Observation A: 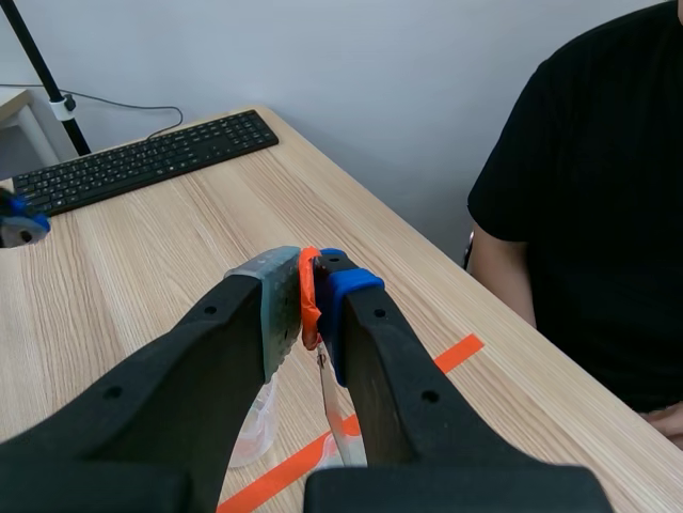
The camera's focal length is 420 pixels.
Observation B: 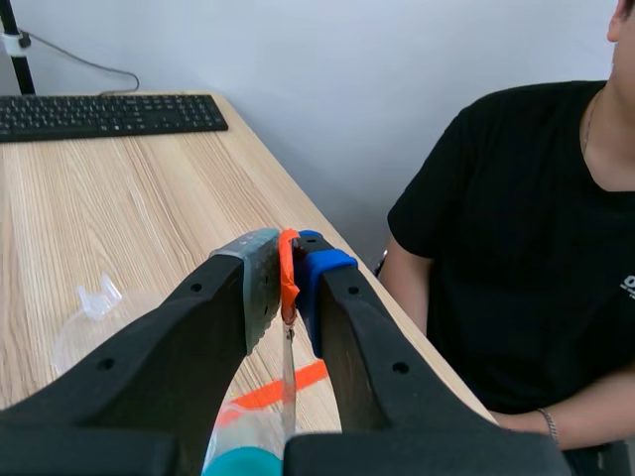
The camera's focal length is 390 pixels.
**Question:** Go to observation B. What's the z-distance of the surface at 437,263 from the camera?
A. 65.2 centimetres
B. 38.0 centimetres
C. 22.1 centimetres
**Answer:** A.

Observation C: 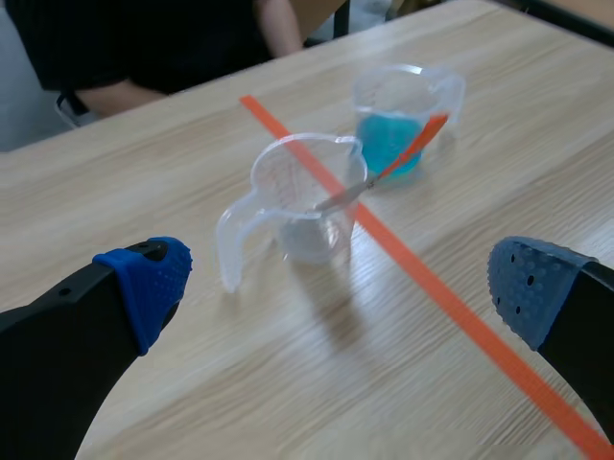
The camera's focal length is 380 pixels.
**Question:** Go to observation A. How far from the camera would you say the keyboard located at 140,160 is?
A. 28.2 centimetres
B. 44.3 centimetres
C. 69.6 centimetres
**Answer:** C.

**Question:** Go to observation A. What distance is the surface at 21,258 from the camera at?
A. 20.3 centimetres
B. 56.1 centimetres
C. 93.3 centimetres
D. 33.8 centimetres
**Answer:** B.

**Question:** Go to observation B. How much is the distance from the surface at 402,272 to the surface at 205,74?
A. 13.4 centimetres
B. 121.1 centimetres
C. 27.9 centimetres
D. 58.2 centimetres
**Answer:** D.

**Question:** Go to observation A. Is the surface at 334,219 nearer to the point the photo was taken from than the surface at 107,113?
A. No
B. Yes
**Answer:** B.

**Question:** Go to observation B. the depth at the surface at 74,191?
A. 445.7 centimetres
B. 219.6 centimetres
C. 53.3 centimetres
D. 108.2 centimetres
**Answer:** C.

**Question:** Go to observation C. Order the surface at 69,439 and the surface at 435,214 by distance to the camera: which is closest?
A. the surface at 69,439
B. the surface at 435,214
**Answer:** A.

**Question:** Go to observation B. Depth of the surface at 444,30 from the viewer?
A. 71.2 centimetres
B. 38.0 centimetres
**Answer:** A.

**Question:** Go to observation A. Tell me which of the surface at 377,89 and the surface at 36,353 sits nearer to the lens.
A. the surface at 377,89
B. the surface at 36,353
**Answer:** B.

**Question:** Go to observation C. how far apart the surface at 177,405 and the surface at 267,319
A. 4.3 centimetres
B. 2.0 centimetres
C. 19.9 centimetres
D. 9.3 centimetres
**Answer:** D.

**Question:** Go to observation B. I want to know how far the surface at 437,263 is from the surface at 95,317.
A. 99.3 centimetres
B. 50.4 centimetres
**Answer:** B.

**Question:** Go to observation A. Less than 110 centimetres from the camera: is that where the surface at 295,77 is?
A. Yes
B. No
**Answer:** A.

